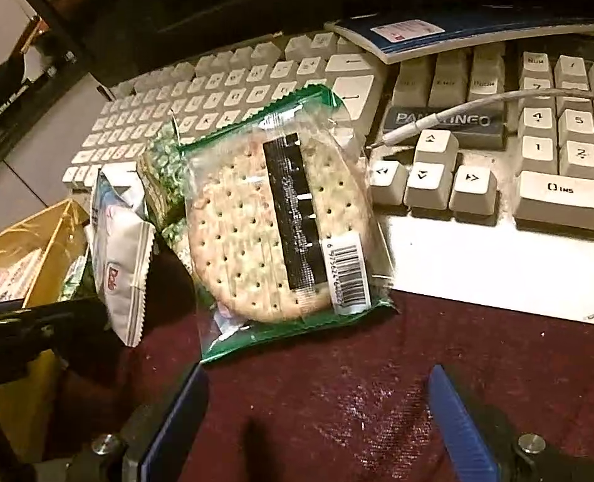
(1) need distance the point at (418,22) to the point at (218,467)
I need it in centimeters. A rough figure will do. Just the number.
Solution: 21
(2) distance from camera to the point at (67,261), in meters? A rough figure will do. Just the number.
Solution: 0.21
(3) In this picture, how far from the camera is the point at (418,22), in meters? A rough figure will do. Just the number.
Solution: 0.16
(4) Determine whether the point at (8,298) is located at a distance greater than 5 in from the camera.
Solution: Yes.
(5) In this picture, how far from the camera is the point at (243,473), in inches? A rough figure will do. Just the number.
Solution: 5
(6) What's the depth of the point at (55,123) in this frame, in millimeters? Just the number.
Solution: 862
